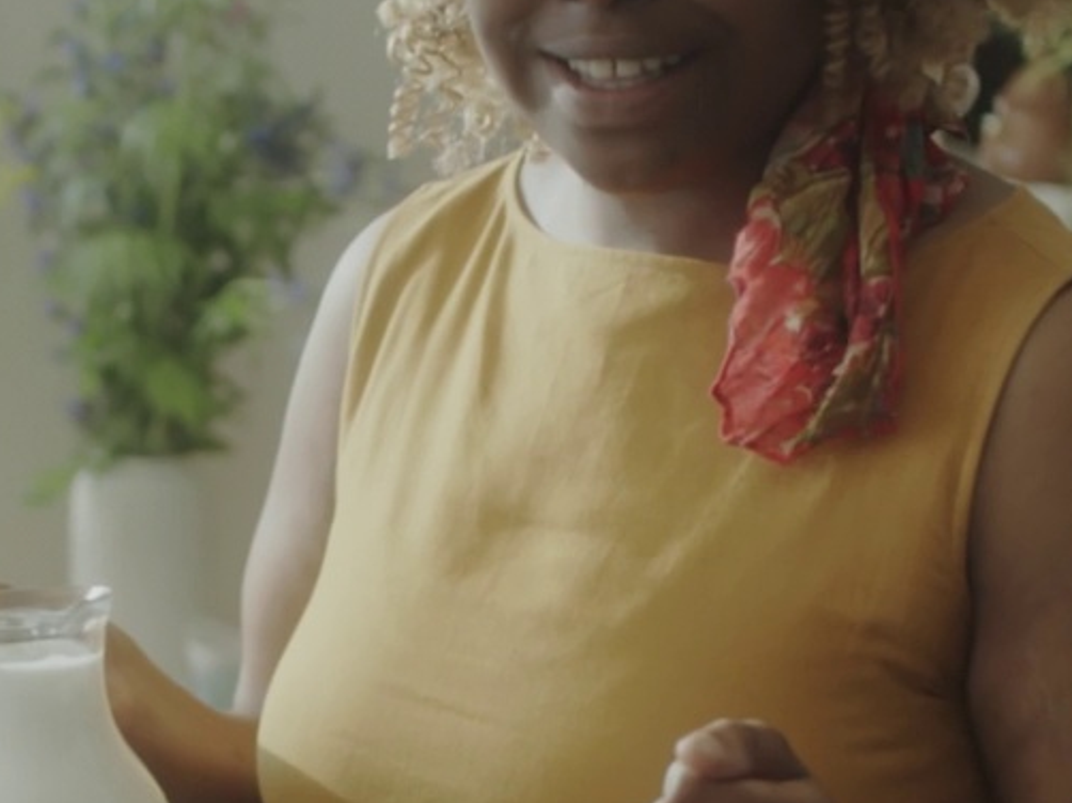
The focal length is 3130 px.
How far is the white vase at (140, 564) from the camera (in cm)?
287.7
